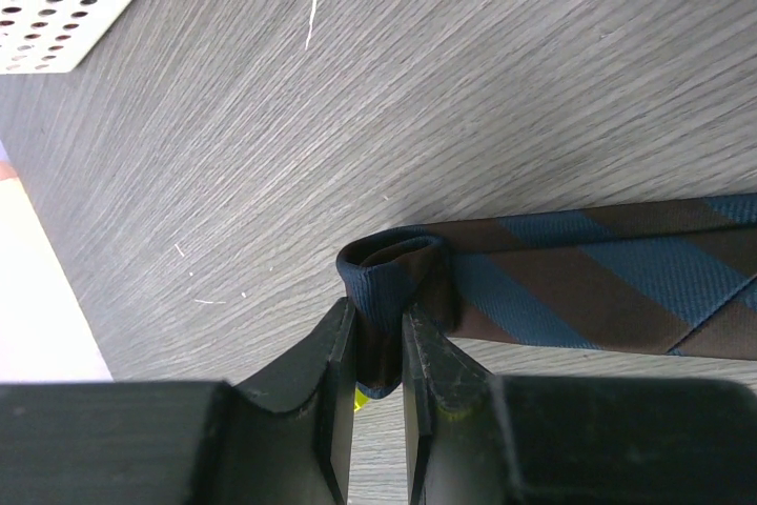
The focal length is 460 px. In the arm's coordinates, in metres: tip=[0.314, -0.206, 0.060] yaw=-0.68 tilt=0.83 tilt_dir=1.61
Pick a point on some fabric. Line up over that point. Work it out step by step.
Fabric: at (690, 278)
Spot straight below the gripper: (440, 274)
Gap right in the picture ≈ 0.083 m
Gap up in the picture ≈ 0.020 m
Picture right, in the arm's axes = (cos(yaw), sin(yaw)) = (cos(-0.68), sin(-0.68)) = (0.778, -0.629)
Picture up, in the arm's axes = (-sin(yaw), cos(yaw)) = (0.629, 0.778)
Move = gap right × picture right + gap up × picture up = 0.083 × (0.778, -0.629) + 0.020 × (0.629, 0.778) = (0.077, -0.037) m
New position = tip + move = (0.314, -0.206) + (0.077, -0.037) = (0.391, -0.243) m
Distance to move = √(0.077² + (-0.037)²) = 0.085 m
Lined up to begin with (within 0.02 m)? 0.085 ≥ 0.02, so no
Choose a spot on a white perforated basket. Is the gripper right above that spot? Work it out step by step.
White perforated basket: at (5, 36)
Spot straight below the gripper: (440, 274)
Gap right in the picture ≈ -0.239 m
Gap up in the picture ≈ 0.105 m
Picture right, in the arm's axes = (cos(yaw), sin(yaw)) = (cos(-0.68), sin(-0.68)) = (0.778, -0.629)
Picture up, in the arm's axes = (-sin(yaw), cos(yaw)) = (0.629, 0.778)
Move = gap right × picture right + gap up × picture up = -0.239 × (0.778, -0.629) + 0.105 × (0.629, 0.778) = (-0.120, 0.232) m
New position = tip + move = (0.314, -0.206) + (-0.120, 0.232) = (0.194, 0.026) m
Distance to move = √((-0.120)² + 0.232²) = 0.261 m
Lined up (within 0.02 m)? 0.261 ≥ 0.02, so no
